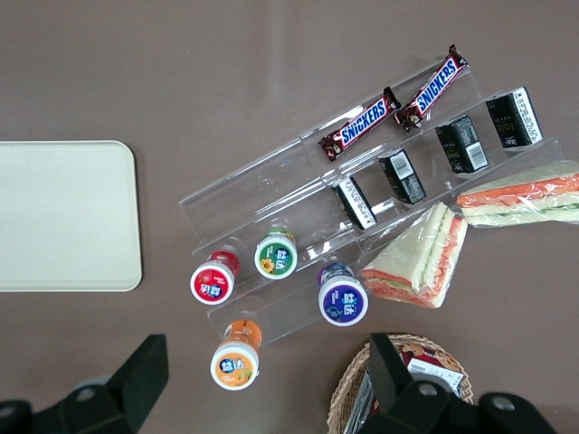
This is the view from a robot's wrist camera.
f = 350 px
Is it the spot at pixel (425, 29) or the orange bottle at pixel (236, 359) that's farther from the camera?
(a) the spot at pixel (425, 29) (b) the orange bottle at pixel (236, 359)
(a)
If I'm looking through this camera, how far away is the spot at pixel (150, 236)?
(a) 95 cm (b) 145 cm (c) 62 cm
(c)
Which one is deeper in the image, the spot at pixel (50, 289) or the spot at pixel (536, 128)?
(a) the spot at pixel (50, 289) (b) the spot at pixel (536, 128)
(a)
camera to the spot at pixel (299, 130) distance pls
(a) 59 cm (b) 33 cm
(a)
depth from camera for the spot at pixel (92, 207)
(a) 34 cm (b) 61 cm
(b)
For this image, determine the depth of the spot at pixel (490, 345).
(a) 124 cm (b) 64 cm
(b)
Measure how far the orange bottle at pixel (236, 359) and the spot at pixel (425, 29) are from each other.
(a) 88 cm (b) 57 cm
(b)
